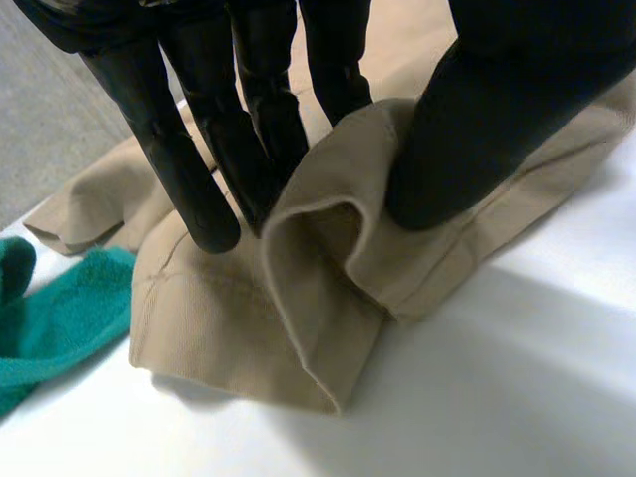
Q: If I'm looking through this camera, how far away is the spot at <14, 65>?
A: 56.7 centimetres
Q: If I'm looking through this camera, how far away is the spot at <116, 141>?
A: 66.6 centimetres
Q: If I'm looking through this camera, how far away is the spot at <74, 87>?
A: 61.4 centimetres
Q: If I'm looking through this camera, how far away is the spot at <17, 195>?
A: 60.2 centimetres
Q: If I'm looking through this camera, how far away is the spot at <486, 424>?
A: 14.7 centimetres
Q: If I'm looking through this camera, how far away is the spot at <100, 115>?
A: 64.4 centimetres
